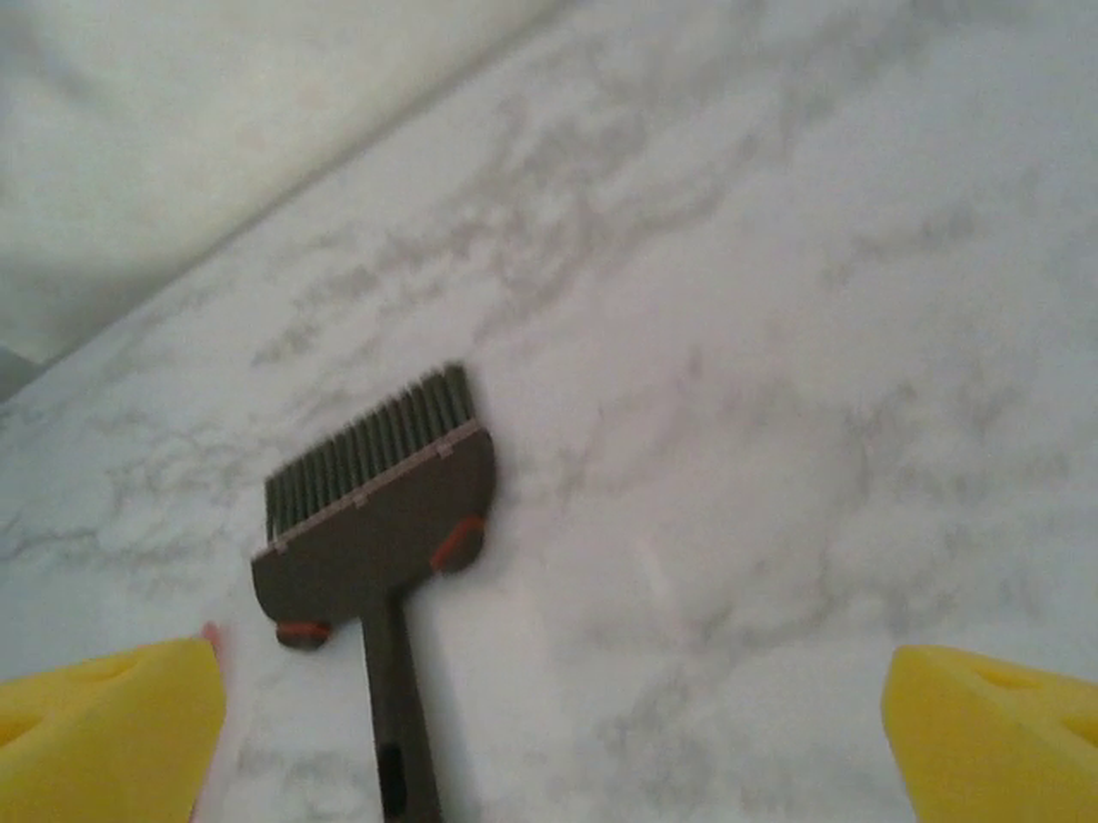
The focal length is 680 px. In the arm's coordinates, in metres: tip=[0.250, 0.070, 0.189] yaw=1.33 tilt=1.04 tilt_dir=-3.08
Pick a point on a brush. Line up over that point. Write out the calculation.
Brush: at (380, 516)
Where the gripper would land: (794, 763)
Error right in the picture ~ -0.182 m
Error up in the picture ~ 0.118 m
Picture right, in the arm's axes = (cos(yaw), sin(yaw)) = (cos(1.33), sin(1.33)) = (0.238, 0.971)
Picture up, in the arm's axes = (-sin(yaw), cos(yaw)) = (-0.971, 0.238)
Move = error right * picture right + error up * picture up = -0.182 * (0.238, 0.971) + 0.118 * (-0.971, 0.238) = (-0.158, -0.149) m
Target = tip + move = (0.250, 0.070) + (-0.158, -0.149) = (0.092, -0.079) m
Distance to move = sqrt((-0.158)**2 + (-0.149)**2) = 0.217 m
Lined up already (within 0.02 m)? 0.217 >= 0.02, so no
